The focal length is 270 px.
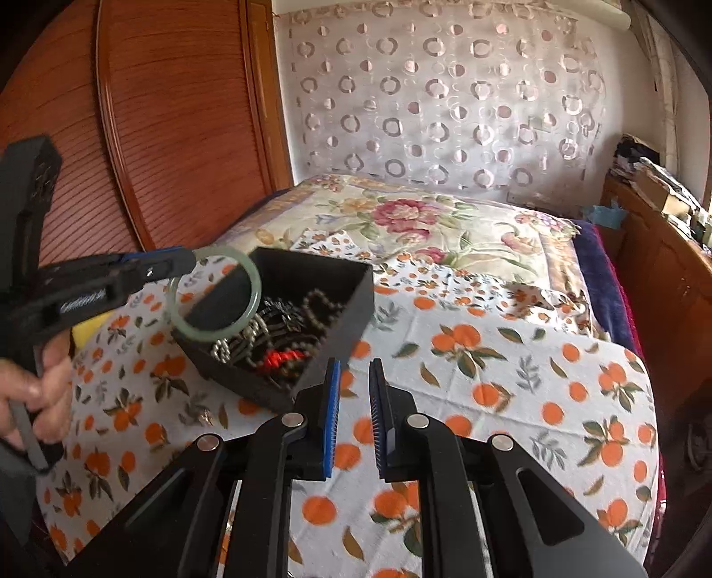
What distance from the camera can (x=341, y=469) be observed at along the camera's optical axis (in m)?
0.156

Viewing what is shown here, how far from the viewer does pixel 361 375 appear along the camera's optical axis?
0.212 metres

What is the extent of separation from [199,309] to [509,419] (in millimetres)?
264

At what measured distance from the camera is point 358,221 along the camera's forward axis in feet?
3.335

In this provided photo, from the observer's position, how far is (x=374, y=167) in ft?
6.321

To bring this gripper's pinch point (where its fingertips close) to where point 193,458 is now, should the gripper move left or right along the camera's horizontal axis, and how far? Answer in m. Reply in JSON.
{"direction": "left", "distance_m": 0.045}

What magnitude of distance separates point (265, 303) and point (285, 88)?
2258 mm

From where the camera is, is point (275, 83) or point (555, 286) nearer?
point (555, 286)

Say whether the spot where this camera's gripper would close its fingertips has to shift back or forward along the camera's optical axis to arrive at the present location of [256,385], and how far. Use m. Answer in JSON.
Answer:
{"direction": "forward", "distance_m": 0.027}

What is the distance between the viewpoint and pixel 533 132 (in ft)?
4.145

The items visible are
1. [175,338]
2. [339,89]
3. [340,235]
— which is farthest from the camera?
[339,89]

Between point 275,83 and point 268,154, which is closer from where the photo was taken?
point 268,154

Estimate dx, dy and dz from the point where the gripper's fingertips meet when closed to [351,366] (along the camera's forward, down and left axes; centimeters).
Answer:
(8.9, 1.7, 0.3)

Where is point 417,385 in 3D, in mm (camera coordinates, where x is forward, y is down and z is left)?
(199, 65, -48)

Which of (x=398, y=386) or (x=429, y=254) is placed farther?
(x=429, y=254)

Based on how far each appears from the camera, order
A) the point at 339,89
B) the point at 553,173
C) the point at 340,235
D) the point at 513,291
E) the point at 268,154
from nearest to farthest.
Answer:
the point at 513,291, the point at 340,235, the point at 268,154, the point at 553,173, the point at 339,89

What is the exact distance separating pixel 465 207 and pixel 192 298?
1.079 meters

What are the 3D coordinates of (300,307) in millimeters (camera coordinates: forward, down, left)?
(263, 7, 53)

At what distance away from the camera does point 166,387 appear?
0.683ft

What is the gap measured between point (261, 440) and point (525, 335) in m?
0.238

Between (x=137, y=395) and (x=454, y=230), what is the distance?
0.991 m

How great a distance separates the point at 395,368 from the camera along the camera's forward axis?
0.213 meters

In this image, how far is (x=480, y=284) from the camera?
0.682 meters

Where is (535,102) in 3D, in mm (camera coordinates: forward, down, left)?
(1116, -1273, -1162)

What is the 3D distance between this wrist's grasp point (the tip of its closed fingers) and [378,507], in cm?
9.3

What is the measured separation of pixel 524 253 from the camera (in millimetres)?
787

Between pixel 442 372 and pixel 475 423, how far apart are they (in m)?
0.050
